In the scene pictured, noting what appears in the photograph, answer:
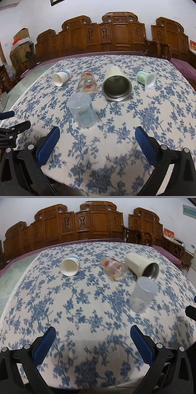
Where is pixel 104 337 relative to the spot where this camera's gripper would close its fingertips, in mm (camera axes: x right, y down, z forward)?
(22, 50, 59)

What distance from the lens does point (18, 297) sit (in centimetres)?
26.5

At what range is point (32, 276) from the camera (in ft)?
1.161

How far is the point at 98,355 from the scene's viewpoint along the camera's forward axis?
16.0 cm

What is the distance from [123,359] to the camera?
0.502 ft

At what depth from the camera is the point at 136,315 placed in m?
0.225

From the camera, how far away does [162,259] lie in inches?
20.10

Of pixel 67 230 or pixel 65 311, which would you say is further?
pixel 67 230

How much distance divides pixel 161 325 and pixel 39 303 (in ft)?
1.194

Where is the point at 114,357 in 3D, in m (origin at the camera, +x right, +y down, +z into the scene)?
(0.035, 0.124, 0.157)

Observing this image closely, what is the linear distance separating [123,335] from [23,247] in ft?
5.747

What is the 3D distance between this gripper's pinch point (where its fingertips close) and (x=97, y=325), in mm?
84

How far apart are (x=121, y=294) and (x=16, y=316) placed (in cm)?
34.8

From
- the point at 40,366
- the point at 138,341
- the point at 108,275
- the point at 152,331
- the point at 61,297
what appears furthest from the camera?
the point at 108,275

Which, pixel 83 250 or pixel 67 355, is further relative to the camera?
pixel 83 250

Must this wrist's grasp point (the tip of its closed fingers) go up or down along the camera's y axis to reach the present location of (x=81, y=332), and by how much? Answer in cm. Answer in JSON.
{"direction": "down", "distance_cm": 4.1}

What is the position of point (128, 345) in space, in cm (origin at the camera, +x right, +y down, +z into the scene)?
(6.7, 10.6, 17.4)

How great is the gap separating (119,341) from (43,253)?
725 millimetres

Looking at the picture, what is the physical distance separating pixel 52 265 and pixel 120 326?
1.343 ft

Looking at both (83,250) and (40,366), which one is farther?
(83,250)

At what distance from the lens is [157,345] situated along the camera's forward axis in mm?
65

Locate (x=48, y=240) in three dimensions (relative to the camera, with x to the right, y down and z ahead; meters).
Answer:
(-0.721, -0.841, 1.051)

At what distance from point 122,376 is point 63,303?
0.779 feet

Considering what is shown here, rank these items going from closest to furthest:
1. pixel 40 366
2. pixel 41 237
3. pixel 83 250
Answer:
1. pixel 40 366
2. pixel 83 250
3. pixel 41 237

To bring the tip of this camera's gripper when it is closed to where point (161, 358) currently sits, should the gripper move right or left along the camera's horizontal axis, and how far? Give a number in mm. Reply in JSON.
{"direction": "right", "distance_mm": 58}

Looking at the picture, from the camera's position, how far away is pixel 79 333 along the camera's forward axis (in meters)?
0.193

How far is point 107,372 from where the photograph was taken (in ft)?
0.442
